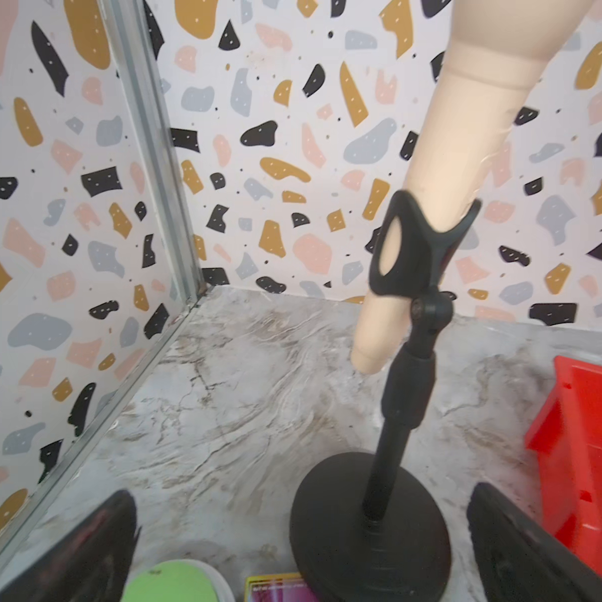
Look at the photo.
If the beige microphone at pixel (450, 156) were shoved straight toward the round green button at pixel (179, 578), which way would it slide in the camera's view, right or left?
Left
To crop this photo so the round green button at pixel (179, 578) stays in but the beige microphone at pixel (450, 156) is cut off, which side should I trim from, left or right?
Right
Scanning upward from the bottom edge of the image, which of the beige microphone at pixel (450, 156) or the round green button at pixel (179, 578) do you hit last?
The beige microphone
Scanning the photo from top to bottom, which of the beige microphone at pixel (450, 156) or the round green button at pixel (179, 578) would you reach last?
The round green button
